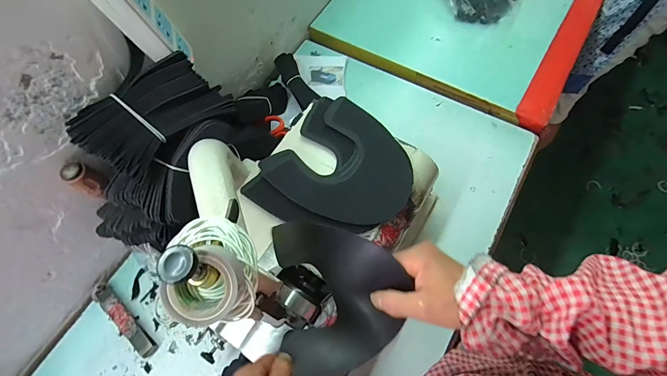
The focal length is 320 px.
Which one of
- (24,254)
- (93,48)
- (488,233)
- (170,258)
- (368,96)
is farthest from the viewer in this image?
(368,96)

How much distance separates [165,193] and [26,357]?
1.237 ft

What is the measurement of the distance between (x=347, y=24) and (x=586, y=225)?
3.959 feet

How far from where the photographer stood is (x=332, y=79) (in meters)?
0.688

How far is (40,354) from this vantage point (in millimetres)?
519

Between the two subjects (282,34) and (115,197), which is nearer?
(115,197)

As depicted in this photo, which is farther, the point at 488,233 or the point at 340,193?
the point at 488,233

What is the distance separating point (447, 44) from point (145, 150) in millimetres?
617

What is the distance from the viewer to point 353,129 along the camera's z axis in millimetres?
465

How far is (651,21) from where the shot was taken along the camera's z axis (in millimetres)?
703

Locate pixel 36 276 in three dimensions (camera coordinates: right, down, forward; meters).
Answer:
(-0.417, 0.124, 0.455)

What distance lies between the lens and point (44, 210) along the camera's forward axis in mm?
419

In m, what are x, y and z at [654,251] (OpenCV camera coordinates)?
(1.199, 0.237, 1.209)

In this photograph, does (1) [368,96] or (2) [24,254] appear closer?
(2) [24,254]

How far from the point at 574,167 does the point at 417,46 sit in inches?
40.77

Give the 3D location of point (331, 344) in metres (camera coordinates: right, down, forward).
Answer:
(-0.003, 0.172, 0.358)

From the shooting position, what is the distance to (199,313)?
0.211 m

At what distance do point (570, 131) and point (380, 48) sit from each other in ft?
3.591

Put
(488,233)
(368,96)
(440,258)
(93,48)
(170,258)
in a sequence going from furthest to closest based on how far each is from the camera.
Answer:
(368,96), (488,233), (93,48), (440,258), (170,258)

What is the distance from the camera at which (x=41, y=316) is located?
19.75 inches

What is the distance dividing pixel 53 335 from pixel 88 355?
0.070 metres

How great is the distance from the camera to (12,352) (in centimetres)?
49.3

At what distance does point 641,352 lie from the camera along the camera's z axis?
0.258m
